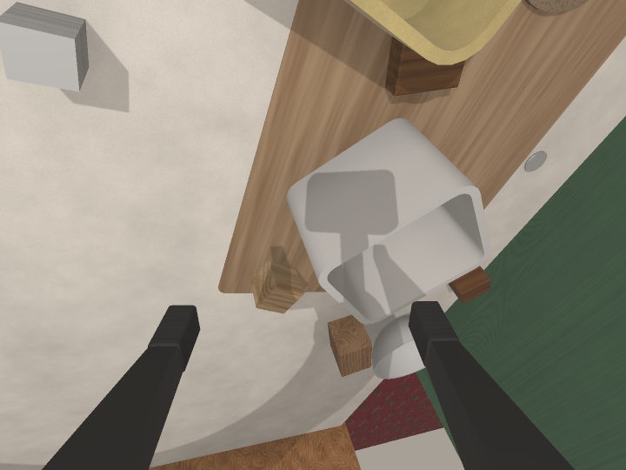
### Does the gap between the lens and the cube near (276,287) exceed 20cm? True or false?
True

### Does the gap between the lens and the bowl near (400,357) exceed 30cm? True or false?
True

### Does the gap between the lens and the bin near (381,205) exceed 10cm? True or false?
True

